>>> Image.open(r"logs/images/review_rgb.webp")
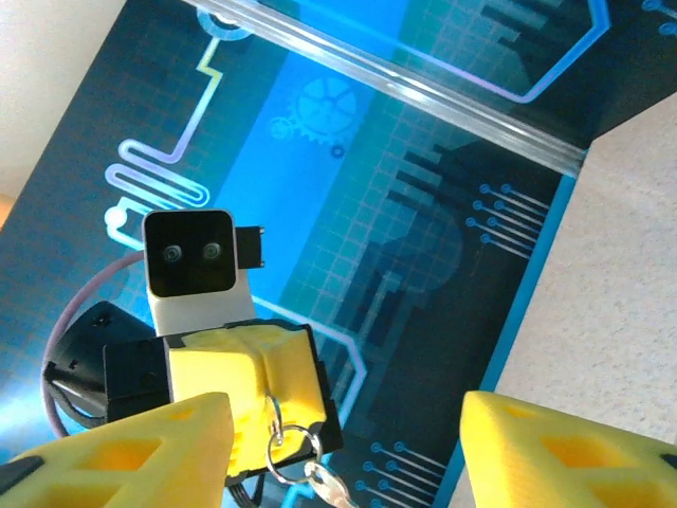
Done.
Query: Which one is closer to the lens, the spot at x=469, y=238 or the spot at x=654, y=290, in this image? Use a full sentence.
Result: Measured from the camera, the closer of the spot at x=469, y=238 and the spot at x=654, y=290 is the spot at x=654, y=290.
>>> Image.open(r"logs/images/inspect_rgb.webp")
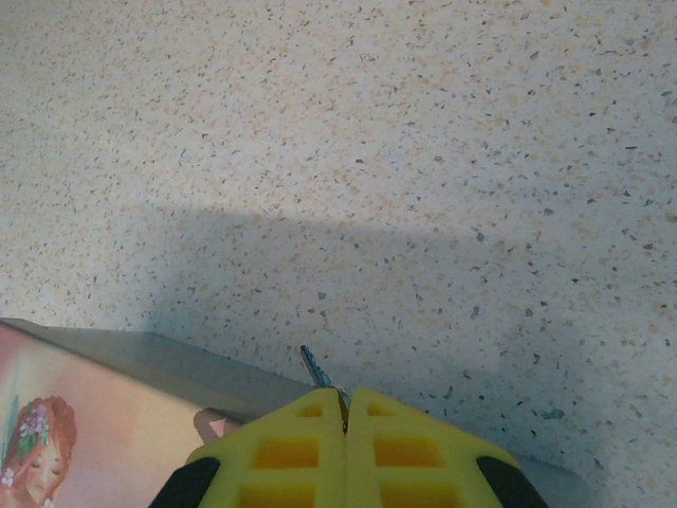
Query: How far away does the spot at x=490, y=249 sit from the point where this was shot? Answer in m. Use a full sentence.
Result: The distance between the lens and the spot at x=490, y=249 is 0.175 m.
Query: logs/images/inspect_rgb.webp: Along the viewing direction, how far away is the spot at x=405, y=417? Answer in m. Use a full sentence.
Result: The spot at x=405, y=417 appears at a camera distance of 0.076 m.
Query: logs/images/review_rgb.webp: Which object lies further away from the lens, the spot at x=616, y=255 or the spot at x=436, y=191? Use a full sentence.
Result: Comparing the spot at x=616, y=255 with the spot at x=436, y=191, the object at greater depth is the spot at x=436, y=191.
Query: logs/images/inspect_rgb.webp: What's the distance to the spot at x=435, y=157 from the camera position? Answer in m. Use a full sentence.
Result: In camera coordinates, the spot at x=435, y=157 has a depth of 0.193 m.
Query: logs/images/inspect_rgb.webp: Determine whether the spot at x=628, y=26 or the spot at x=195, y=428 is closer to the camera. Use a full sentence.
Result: Looking at the spot at x=628, y=26 and the spot at x=195, y=428, what sits nearer the lens is the spot at x=195, y=428.
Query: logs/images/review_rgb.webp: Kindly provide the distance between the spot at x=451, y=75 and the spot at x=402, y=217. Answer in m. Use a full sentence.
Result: The 3D distance between the spot at x=451, y=75 and the spot at x=402, y=217 comes to 0.277 m.
